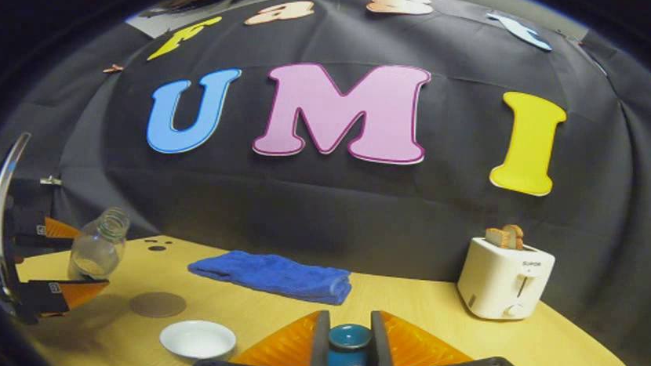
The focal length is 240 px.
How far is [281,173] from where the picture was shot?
522 mm

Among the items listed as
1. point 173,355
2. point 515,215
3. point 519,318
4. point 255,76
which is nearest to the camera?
point 173,355

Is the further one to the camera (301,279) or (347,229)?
(347,229)

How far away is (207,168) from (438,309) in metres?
0.638

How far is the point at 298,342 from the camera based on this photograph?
0.085 meters

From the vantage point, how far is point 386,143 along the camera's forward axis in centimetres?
47.2

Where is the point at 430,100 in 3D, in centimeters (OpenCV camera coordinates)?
(21.7, -22.0, 44.9)

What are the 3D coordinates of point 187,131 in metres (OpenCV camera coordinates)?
(-0.395, -0.197, 0.570)

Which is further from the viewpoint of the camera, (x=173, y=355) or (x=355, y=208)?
(x=355, y=208)

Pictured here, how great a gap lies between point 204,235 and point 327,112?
484 millimetres

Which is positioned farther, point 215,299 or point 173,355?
point 215,299

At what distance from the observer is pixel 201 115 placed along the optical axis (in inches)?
21.92

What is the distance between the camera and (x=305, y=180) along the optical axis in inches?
20.17

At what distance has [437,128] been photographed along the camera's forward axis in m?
0.449

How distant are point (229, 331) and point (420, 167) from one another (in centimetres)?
46.0

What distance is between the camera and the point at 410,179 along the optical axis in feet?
1.531

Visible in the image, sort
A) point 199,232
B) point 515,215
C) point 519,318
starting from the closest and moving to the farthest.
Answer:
point 519,318 < point 515,215 < point 199,232

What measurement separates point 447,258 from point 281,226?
387 millimetres

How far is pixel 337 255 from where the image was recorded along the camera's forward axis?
1.671 ft

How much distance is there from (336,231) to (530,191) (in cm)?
48.2

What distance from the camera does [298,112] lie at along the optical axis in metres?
0.506

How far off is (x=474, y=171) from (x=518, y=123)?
0.675 ft

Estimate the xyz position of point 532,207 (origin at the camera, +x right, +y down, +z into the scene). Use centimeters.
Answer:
(48.4, 2.6, 39.4)
